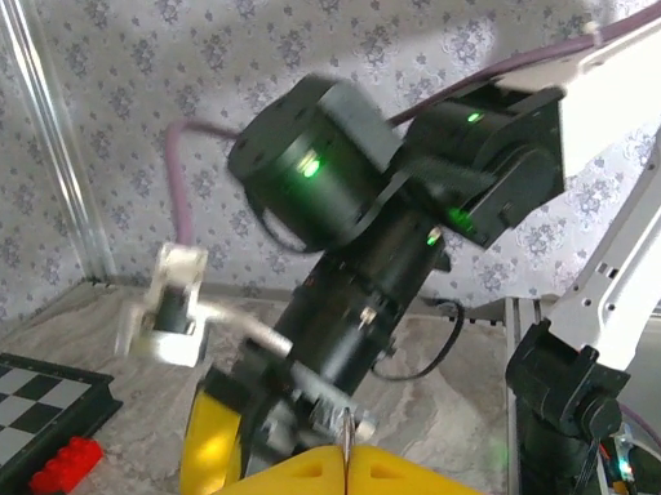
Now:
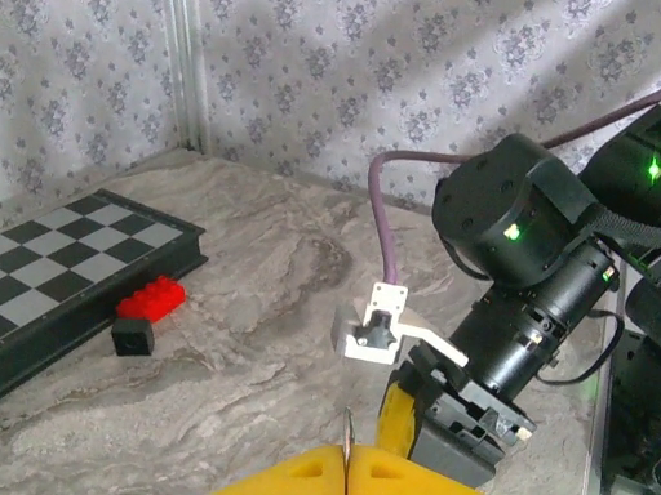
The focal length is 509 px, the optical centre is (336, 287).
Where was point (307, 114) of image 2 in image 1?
[203, 230]
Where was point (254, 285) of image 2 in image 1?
[172, 422]
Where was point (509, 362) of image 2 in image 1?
moved
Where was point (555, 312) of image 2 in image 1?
moved
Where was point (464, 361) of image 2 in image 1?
moved
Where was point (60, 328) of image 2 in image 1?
out of view
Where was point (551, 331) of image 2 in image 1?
moved
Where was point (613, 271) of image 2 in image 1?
moved
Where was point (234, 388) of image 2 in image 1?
out of view
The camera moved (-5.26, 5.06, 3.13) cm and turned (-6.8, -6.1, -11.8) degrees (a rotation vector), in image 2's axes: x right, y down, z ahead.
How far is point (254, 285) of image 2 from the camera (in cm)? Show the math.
In image 1: (172, 422)
Lens distortion: small
Without the rotation = (172, 422) rotated by (6.8, 6.1, 11.8) degrees = (216, 328)
Disparity in y = 328 - 285 = 43 px
Pixels from centre = 328 - 287 = 41 px
Depth = (focal length × move down - pixels from centre × move ahead) / disparity = (509 × 5.06 - 41 × 3.13) / 43 = (2575.54 - 128.33) / 43 = 2447.21 / 43 = 56.9 cm
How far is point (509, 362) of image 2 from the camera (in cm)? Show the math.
In image 1: it moved, so can't triangulate
Depth by eye ≈ 28.8 cm
